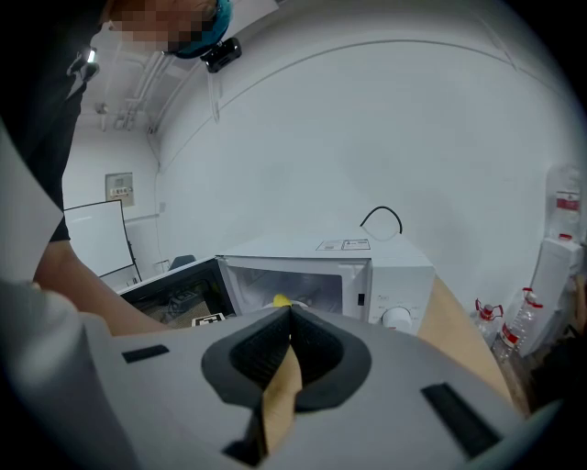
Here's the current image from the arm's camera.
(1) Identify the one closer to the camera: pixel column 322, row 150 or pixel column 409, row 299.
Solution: The nearer one is pixel column 409, row 299.
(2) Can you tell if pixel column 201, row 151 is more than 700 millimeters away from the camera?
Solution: Yep
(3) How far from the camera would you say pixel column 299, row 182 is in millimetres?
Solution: Around 725 millimeters.
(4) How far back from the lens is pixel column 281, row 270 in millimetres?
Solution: It's roughly 244 millimeters from the lens.
